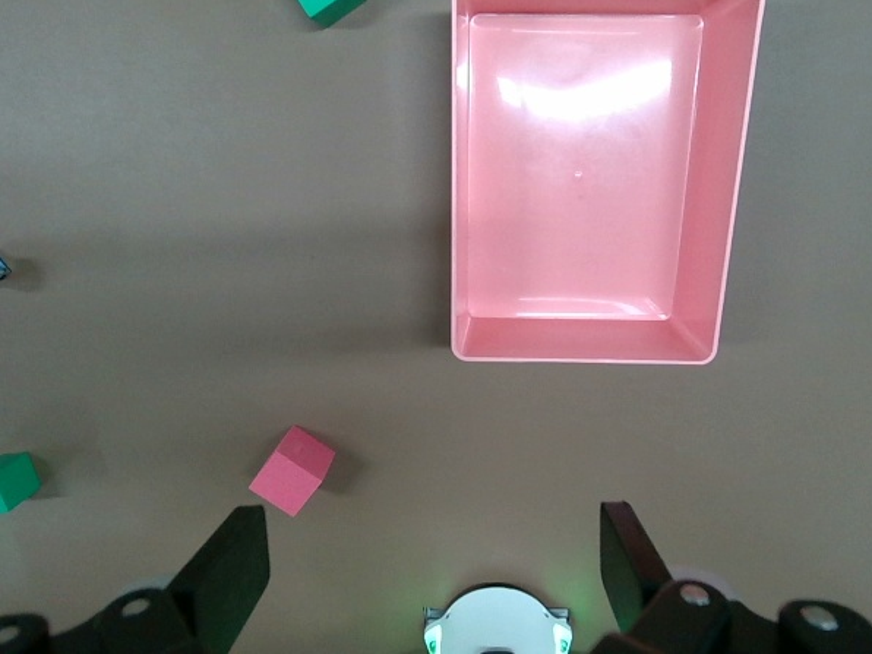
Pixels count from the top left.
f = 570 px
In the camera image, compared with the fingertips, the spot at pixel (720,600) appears lower.
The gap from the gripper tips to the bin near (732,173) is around 17 in.
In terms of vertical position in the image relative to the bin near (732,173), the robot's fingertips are further down.
